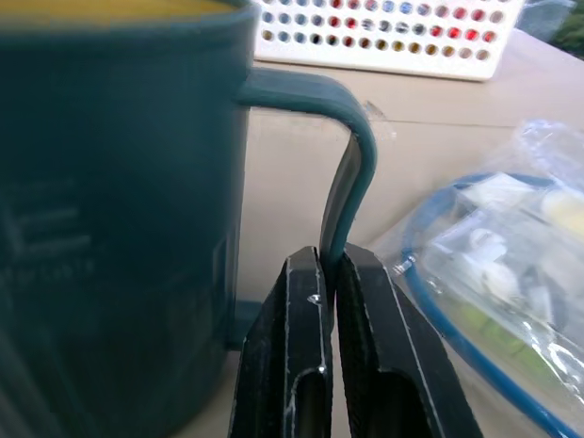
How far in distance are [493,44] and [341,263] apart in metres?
0.33

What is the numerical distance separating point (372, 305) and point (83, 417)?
2.61 inches

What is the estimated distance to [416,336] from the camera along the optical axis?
63 millimetres

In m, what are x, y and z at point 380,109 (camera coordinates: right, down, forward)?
(0.068, -0.085, 0.288)

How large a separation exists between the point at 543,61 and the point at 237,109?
1.611 feet

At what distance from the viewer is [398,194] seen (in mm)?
182

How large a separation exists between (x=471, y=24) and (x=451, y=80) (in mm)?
52

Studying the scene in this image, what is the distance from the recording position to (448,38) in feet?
1.04

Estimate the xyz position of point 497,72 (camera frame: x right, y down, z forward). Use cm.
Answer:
(21.1, -15.1, 37.9)

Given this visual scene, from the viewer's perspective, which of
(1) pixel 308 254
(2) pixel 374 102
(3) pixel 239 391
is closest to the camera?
(3) pixel 239 391

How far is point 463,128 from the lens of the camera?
0.27 m

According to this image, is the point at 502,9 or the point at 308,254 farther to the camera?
the point at 502,9

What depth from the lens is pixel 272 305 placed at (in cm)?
6.9

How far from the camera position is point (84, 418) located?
79 millimetres

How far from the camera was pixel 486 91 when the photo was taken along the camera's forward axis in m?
0.34

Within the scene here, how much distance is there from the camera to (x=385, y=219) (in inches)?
6.42

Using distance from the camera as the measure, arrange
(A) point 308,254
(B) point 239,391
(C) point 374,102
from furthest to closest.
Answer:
(C) point 374,102 → (A) point 308,254 → (B) point 239,391

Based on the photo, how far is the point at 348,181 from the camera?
0.07m

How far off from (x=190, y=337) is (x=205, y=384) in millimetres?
23

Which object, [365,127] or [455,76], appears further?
[455,76]

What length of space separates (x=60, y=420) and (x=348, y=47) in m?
0.33

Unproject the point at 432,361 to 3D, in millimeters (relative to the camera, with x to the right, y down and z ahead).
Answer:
(23, 23, 60)
